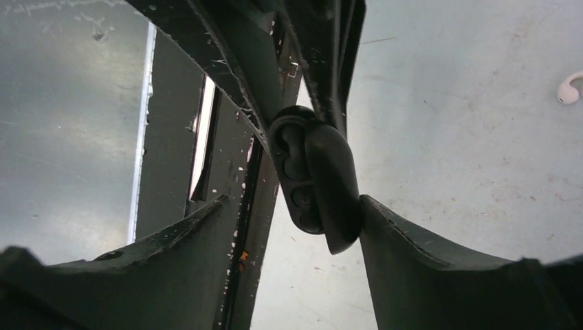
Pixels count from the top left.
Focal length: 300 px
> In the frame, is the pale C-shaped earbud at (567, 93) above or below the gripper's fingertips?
above
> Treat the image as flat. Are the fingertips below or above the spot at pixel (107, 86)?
below
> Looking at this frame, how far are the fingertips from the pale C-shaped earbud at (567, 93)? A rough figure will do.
about 24cm
